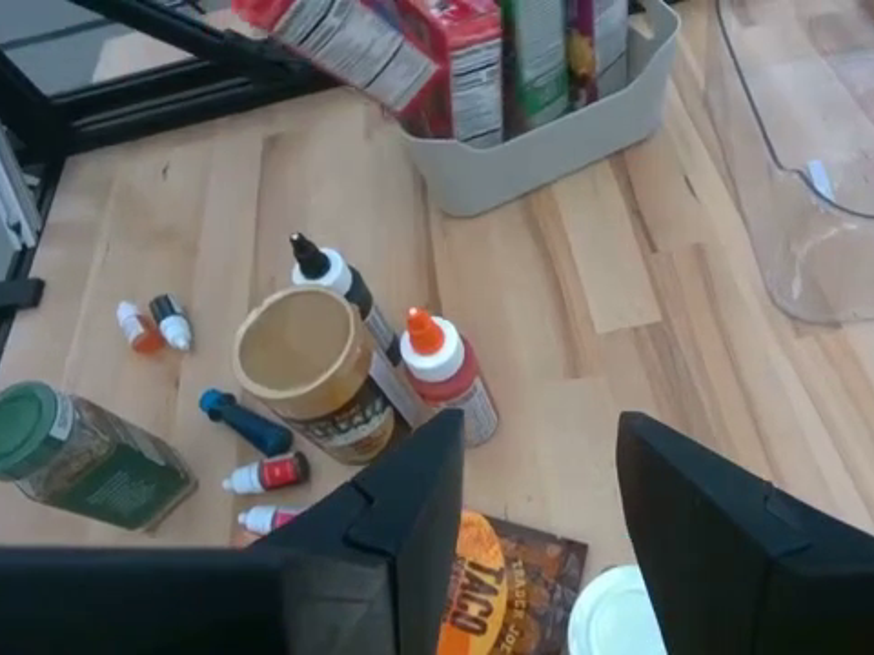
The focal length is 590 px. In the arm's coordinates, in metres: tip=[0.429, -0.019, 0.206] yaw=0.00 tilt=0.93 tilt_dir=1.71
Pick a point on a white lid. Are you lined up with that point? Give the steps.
White lid: pixel (612, 615)
Going straight down, the gripper lands at: (594, 599)
Gap right in the image ≈ 0.008 m
Gap up in the image ≈ -0.020 m
Image right, in the arm's axes = (cos(yaw), sin(yaw)) = (cos(0.00), sin(0.00)) = (1.000, 0.000)
Image up, in the arm's axes = (-sin(yaw), cos(yaw)) = (0.000, 1.000)
Move = gap right × image right + gap up × image up = 0.008 × (1.000, 0.000) + (-0.020) × (0.000, 1.000) = (0.008, -0.020) m
New position = tip + move = (0.429, -0.019) + (0.008, -0.020) = (0.437, -0.039) m
Distance to move = √(0.008² + (-0.020)²) = 0.022 m
Lined up (within 0.02 m)? 0.022 ≥ 0.02, so no
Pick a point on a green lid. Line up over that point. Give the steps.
Green lid: pixel (11, 430)
Going straight down, the gripper lands at: (594, 599)
Gap right in the image ≈ -0.254 m
Gap up in the image ≈ 0.059 m
Image right, in the arm's axes = (cos(yaw), sin(yaw)) = (cos(0.00), sin(0.00)) = (1.000, 0.000)
Image up, in the arm's axes = (-sin(yaw), cos(yaw)) = (0.000, 1.000)
Move = gap right × image right + gap up × image up = -0.254 × (1.000, 0.000) + 0.059 × (0.000, 1.000) = (-0.254, 0.059) m
New position = tip + move = (0.429, -0.019) + (-0.254, 0.059) = (0.175, 0.040) m
Distance to move = √((-0.254)² + 0.059²) = 0.261 m
Lined up already (within 0.02 m)? 0.261 ≥ 0.02, so no
